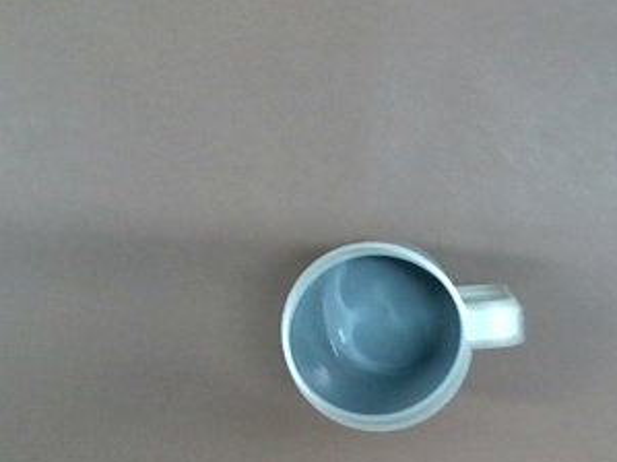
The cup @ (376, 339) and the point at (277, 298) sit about 6.0 cm from each other.
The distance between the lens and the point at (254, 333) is 45.2 cm.
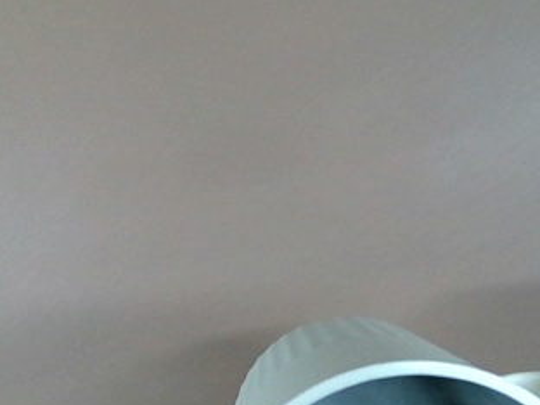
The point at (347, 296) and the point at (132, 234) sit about 10.8 cm from each other.
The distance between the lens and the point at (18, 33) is 33.5 cm.
